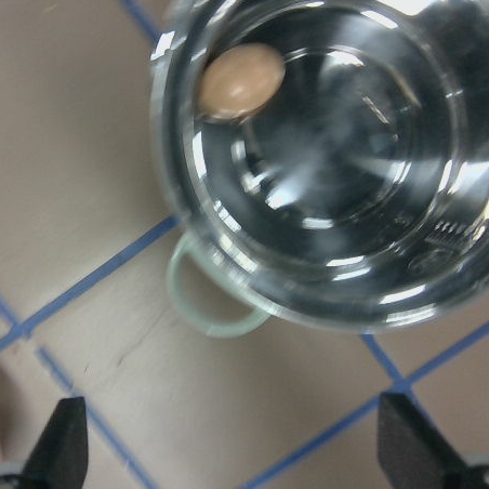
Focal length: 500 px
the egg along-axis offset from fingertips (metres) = 0.194
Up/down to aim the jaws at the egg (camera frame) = up
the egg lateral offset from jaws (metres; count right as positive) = +0.024
